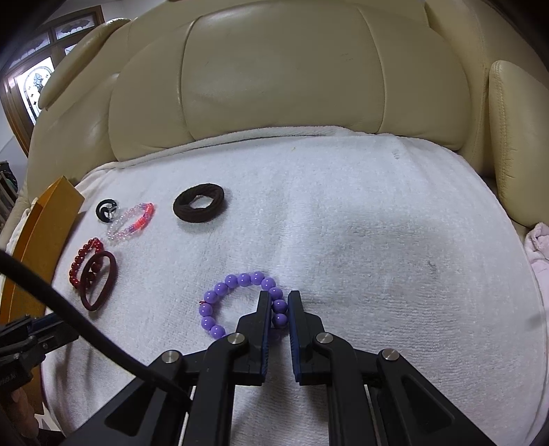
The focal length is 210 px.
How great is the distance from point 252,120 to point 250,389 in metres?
0.283

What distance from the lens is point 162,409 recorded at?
39 millimetres

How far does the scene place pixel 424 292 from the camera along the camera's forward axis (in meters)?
0.105

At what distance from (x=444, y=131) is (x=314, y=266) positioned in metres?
0.318

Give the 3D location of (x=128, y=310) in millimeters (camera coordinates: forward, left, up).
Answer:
(128, 115, -66)

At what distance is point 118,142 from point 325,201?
16.22 inches

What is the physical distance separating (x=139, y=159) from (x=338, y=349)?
1.268ft

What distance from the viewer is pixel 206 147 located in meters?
0.274

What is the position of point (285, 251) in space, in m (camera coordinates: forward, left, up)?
(0.146, -0.008, -0.020)

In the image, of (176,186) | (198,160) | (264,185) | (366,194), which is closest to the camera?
(366,194)

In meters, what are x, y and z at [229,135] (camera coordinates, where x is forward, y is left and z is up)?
(0.269, 0.060, 0.119)

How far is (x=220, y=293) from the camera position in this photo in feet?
0.422

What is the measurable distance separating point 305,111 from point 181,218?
0.645 feet

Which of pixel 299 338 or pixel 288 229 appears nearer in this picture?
pixel 299 338

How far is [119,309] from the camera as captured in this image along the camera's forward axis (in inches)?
5.09

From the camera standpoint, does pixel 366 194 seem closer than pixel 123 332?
No

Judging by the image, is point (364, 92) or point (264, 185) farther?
point (364, 92)

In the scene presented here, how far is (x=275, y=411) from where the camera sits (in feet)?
0.265

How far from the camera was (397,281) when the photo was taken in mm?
115

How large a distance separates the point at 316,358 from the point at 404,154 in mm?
229

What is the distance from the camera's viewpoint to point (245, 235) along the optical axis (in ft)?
0.526

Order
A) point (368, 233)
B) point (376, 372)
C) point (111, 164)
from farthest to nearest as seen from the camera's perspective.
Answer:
point (111, 164), point (368, 233), point (376, 372)

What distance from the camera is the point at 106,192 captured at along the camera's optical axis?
0.878 feet
